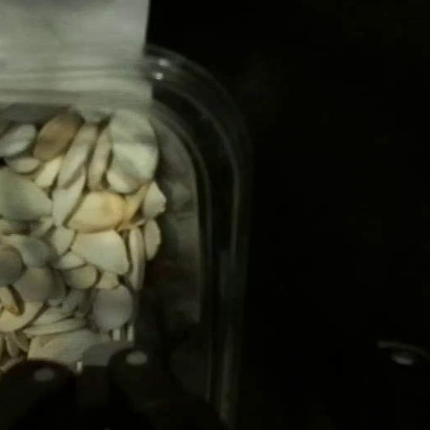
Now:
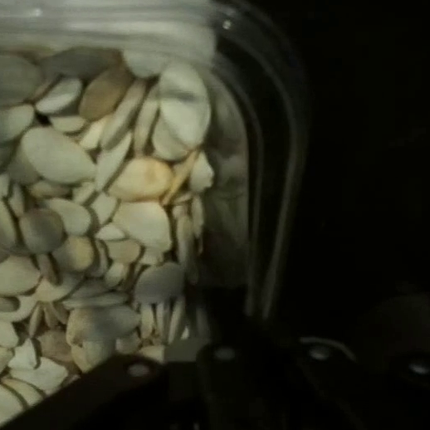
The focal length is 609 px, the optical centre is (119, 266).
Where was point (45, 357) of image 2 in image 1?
hidden
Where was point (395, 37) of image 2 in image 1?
[339, 124]
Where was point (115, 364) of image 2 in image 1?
on the gripper
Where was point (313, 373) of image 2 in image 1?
on the gripper
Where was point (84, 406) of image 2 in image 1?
on the gripper
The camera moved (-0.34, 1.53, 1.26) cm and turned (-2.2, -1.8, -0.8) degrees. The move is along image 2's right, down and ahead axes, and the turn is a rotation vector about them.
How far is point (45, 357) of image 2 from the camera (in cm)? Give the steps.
Same point in image 1: hidden, so can't triangulate
Depth by eye ≈ 21.1 cm
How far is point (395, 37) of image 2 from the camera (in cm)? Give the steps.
Same point in image 1: (339, 124)
Lens distortion: small
Corrected for the turn = (339, 124) rotated by (2.2, 1.8, 0.8) degrees = (365, 101)
Disparity in y = 101 - 37 = 64 px
Pixels from centre = 101 - 266 = -165 px
Depth = (focal length · move down - pixels from centre · move ahead) / disparity = (609 · 1.53 - (-165) · 1.26) / 64 = (931.77 - (-207.9)) / 64 = 1139.67 / 64 = 17.8 cm
